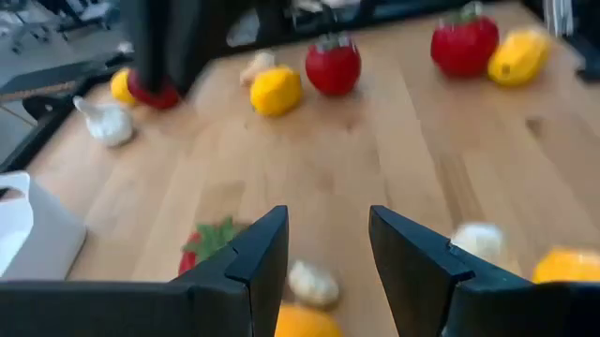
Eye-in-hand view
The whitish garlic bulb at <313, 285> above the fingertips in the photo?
no
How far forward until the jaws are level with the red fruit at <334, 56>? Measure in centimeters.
27.2 cm
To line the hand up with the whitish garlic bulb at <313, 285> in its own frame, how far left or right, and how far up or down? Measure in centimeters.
left 0.3 cm, down 8.5 cm
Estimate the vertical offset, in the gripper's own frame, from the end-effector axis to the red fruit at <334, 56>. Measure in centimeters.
up 6.1 cm
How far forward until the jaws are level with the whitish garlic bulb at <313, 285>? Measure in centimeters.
6.8 cm
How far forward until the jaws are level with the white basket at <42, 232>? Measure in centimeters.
13.8 cm
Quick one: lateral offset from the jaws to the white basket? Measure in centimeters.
left 24.5 cm
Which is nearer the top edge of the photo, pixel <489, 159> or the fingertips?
pixel <489, 159>
